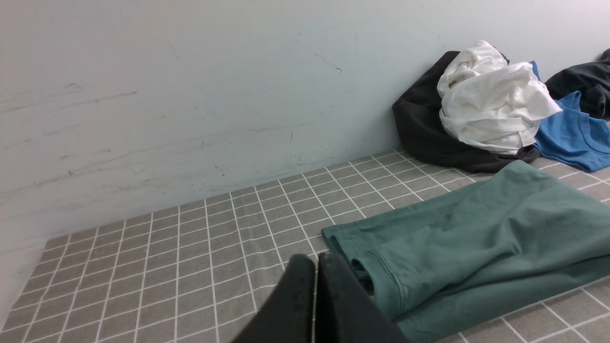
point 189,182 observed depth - 791 millimetres
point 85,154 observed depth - 714 millimetres
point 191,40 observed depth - 666 millimetres
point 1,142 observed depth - 667 millimetres
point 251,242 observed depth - 653 millimetres
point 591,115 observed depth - 768 millimetres
